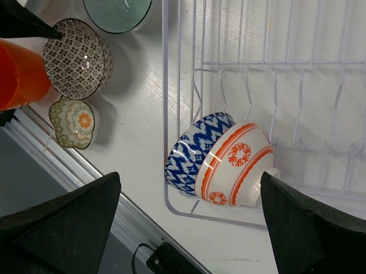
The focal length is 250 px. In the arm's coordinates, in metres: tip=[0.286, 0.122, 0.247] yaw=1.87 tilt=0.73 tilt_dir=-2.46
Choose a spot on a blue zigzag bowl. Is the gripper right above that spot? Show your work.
Blue zigzag bowl: at (190, 153)
Going straight down, the gripper lands at: (227, 145)
Gap right in the image ≈ -0.039 m
Gap up in the image ≈ -0.011 m
Image right, in the arm's axes = (cos(yaw), sin(yaw)) = (cos(1.87), sin(1.87)) = (-0.295, 0.956)
Image up, in the arm's axes = (-sin(yaw), cos(yaw)) = (-0.956, -0.295)
Move = gap right × image right + gap up × image up = -0.039 × (-0.295, 0.956) + (-0.011) × (-0.956, -0.295) = (0.022, -0.034) m
Goal = tip + move = (0.286, 0.122) + (0.022, -0.034) = (0.308, 0.088) m
Length of the move = √(0.022² + (-0.034)²) = 0.040 m
Lined up (within 0.02 m)? 0.040 ≥ 0.02, so no
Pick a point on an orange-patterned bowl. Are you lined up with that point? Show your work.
Orange-patterned bowl: at (237, 165)
Going straight down, the gripper lands at: (227, 145)
Gap right in the image ≈ 0.011 m
Gap up in the image ≈ -0.019 m
Image right, in the arm's axes = (cos(yaw), sin(yaw)) = (cos(1.87), sin(1.87)) = (-0.295, 0.956)
Image up, in the arm's axes = (-sin(yaw), cos(yaw)) = (-0.956, -0.295)
Move = gap right × image right + gap up × image up = 0.011 × (-0.295, 0.956) + (-0.019) × (-0.956, -0.295) = (0.015, 0.016) m
Goal = tip + move = (0.286, 0.122) + (0.015, 0.016) = (0.301, 0.138) m
Length of the move = √(0.015² + 0.016²) = 0.022 m
Lined up (within 0.02 m)? 0.022 ≥ 0.02, so no
